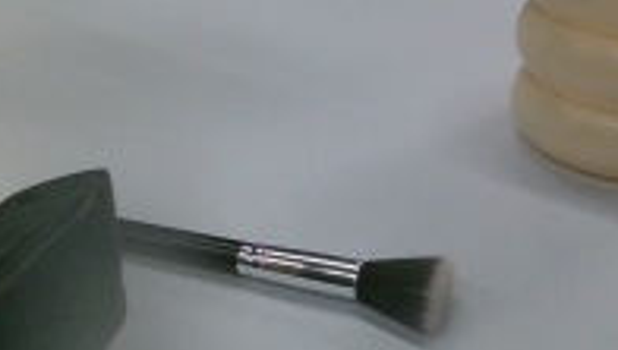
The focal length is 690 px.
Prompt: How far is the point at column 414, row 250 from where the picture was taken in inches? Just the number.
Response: 10.2

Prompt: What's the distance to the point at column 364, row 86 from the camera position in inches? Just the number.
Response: 14.8

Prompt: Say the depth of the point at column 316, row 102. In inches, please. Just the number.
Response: 14.3

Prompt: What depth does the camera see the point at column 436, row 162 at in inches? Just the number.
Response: 12.1

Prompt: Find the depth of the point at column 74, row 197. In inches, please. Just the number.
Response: 3.3

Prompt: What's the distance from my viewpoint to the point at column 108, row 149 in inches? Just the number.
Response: 13.5

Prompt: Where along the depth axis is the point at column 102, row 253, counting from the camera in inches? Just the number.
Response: 3.4

